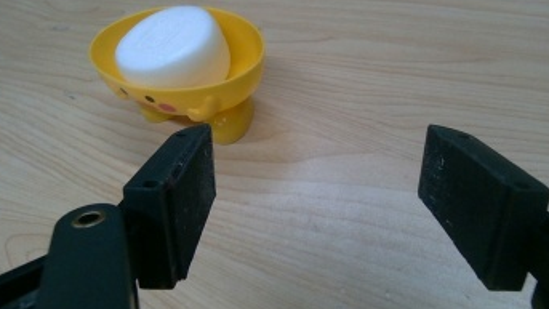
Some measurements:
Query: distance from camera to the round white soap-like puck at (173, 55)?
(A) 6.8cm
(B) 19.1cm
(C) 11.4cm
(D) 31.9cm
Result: (B)
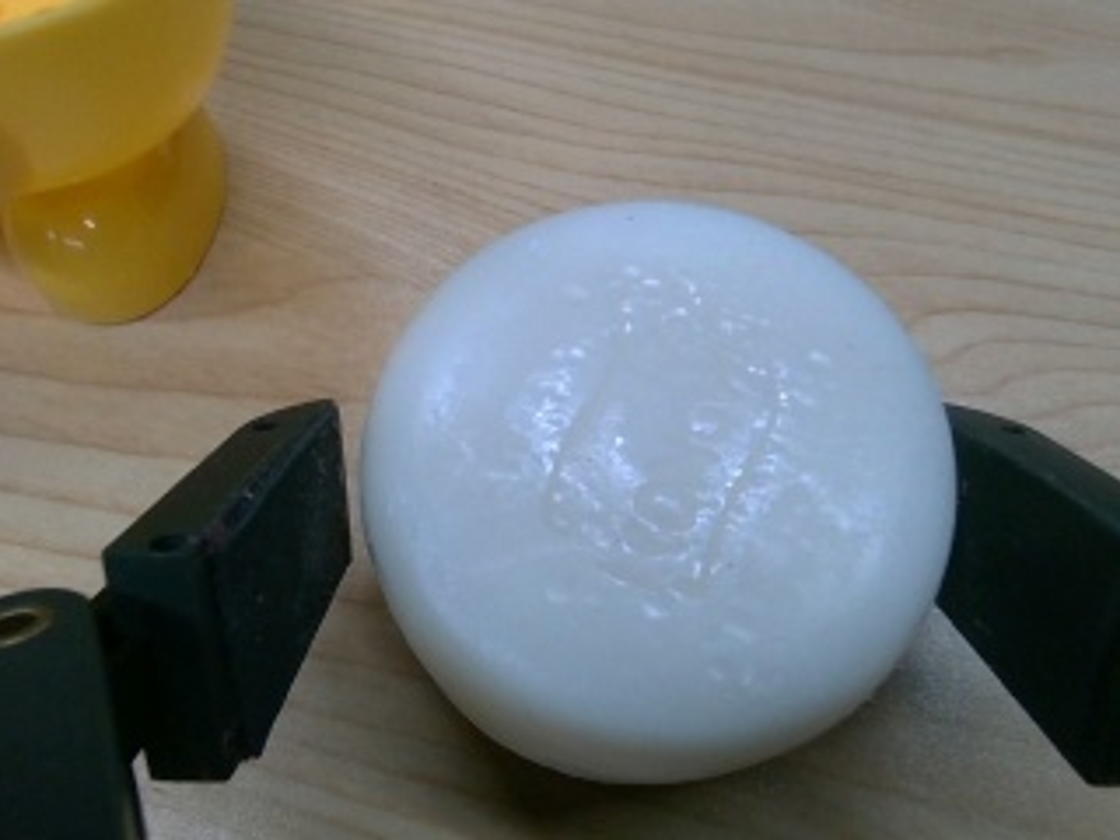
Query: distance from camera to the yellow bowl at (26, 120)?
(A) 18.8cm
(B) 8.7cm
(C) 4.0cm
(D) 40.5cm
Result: (B)
